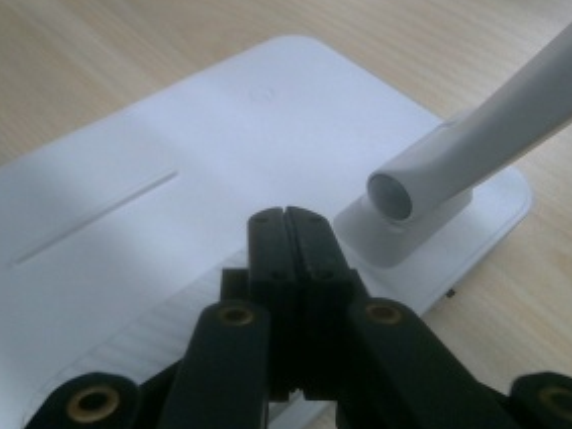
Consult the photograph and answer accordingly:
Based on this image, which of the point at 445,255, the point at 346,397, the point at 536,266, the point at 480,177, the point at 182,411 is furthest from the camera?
the point at 536,266

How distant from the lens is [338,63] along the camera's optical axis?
0.610 ft

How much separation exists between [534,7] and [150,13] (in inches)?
8.27

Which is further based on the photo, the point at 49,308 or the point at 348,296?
the point at 49,308

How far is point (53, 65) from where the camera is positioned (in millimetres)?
187

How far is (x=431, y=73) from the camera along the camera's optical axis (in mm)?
212

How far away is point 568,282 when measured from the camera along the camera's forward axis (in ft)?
0.510

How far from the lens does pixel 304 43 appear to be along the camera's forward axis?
0.193m

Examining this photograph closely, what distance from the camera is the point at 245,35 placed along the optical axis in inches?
8.41

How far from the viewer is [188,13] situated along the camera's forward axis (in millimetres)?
220

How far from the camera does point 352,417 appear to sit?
0.232ft

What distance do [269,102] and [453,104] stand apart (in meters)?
0.086

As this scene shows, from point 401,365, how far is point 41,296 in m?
0.101

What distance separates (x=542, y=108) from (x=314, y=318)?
0.171 ft

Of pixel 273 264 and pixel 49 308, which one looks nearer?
pixel 273 264

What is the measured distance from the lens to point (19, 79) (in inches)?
7.06

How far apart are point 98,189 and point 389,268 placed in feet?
0.309

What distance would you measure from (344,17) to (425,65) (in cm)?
5.0

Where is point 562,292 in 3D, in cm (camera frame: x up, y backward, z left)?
(-2.6, -15.3, -9.0)

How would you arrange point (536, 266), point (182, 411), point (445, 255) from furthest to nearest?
1. point (536, 266)
2. point (445, 255)
3. point (182, 411)

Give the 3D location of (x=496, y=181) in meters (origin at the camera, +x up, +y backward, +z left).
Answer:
(0.011, -0.151, -0.068)

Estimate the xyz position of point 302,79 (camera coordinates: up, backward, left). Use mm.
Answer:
(54, -178, -6)

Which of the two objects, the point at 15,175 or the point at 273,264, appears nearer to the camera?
the point at 273,264
